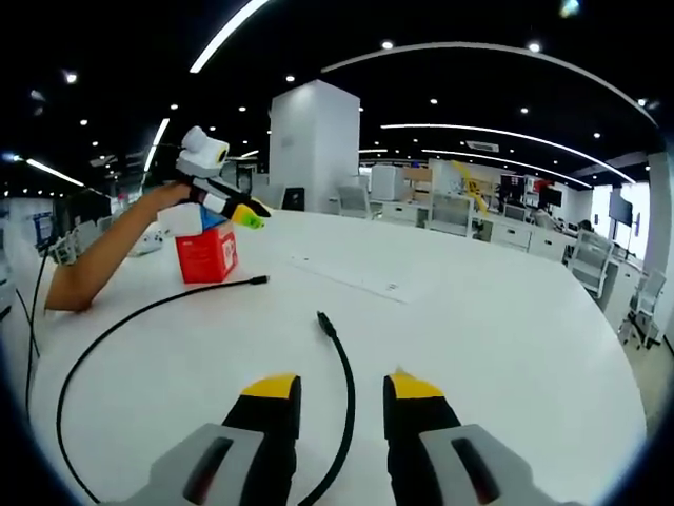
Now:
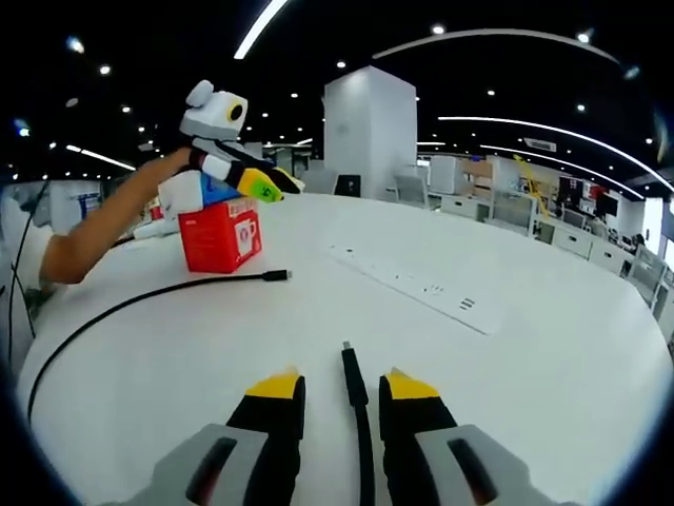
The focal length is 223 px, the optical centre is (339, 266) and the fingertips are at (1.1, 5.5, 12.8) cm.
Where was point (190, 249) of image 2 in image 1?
[185, 264]
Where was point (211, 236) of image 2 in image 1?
[204, 254]
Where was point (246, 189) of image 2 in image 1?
[239, 220]
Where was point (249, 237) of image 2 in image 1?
[230, 253]
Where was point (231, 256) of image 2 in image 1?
[220, 269]
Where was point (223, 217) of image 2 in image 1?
[215, 239]
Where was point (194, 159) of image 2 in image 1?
[194, 195]
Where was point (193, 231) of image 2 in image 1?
[189, 250]
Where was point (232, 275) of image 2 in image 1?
[222, 283]
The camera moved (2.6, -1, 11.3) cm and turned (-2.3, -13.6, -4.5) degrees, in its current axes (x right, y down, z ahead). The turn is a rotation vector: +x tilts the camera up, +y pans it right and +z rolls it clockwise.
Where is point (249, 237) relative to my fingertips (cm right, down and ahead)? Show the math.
Match in image 1: (230, 253)
Lens distortion: too large to triangulate
Depth by eye ~ 31.1 cm
Right of the camera ~ -13.4 cm
Down from the camera ~ -4.2 cm
From the fingertips = (right, down, depth) - fingertips = (-13.4, -4.2, 31.1) - (1.1, 5.5, 12.8) = (-14.5, -9.7, 18.3) cm
Is that point where the fingertips would close? no
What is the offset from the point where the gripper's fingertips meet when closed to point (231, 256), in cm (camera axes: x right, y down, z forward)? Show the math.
Match in image 1: (220, 269)
Lens distortion: too large to triangulate
Depth by eye ~ 26.7 cm
Right of the camera ~ -14.1 cm
Down from the camera ~ -1.2 cm
From the fingertips = (right, down, depth) - fingertips = (-14.1, -1.2, 26.7) - (1.1, 5.5, 12.8) = (-15.2, -6.7, 13.9) cm
Is that point where the fingertips would close? no
